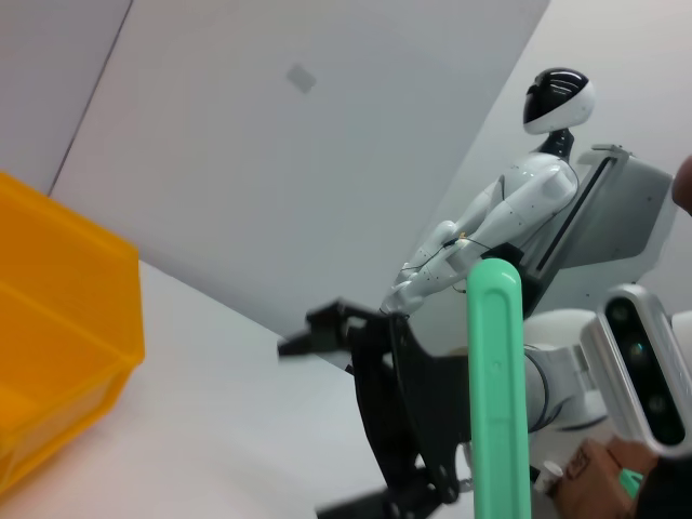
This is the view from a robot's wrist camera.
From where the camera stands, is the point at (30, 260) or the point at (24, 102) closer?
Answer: the point at (30, 260)
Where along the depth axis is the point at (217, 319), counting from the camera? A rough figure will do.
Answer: 708 millimeters
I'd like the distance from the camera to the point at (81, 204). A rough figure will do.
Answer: 781 millimeters
